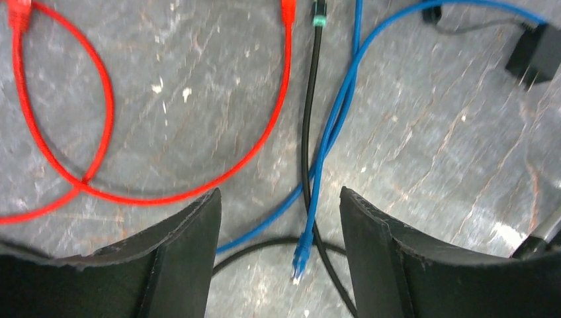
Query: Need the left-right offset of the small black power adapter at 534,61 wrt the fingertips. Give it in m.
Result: 0.250 m to the right.
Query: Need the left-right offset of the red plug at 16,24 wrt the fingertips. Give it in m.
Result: 0.204 m to the left.
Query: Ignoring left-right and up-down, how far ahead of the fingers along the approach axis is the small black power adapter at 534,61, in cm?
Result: 17.2 cm.
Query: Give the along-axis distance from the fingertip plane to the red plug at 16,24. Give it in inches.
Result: 5.5 in.
